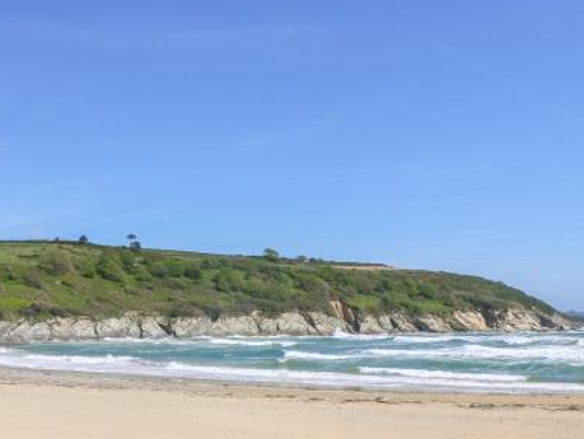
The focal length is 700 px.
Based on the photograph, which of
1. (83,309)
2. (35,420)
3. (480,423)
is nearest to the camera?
(35,420)

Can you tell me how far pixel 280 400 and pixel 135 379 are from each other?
8889mm

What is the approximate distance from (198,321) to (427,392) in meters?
51.3

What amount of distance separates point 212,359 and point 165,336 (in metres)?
30.2

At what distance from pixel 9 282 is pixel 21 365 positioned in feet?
142

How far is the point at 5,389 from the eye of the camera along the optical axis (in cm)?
1954

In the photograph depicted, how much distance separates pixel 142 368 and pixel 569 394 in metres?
18.5

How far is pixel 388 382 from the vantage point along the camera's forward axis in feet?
90.1

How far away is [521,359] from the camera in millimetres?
38539

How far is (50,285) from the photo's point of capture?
72613 millimetres

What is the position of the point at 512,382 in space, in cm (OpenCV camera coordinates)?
(839, 633, 2798)

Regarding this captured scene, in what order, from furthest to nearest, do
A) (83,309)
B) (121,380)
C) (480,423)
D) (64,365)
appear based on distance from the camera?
1. (83,309)
2. (64,365)
3. (121,380)
4. (480,423)

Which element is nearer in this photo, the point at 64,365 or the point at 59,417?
the point at 59,417

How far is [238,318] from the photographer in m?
76.7

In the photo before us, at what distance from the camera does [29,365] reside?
31.7 m

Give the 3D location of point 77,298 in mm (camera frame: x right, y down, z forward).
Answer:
(-22005, 8171, 69872)

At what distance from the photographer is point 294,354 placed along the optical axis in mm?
42128

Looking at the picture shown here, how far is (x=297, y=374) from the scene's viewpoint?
29.7m

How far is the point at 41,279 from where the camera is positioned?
73.5m

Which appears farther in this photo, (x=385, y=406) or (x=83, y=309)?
(x=83, y=309)

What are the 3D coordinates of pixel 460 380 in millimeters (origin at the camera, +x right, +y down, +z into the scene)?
(6579, 6409, 28376)

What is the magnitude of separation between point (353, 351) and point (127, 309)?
32442 mm

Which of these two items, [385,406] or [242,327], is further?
[242,327]
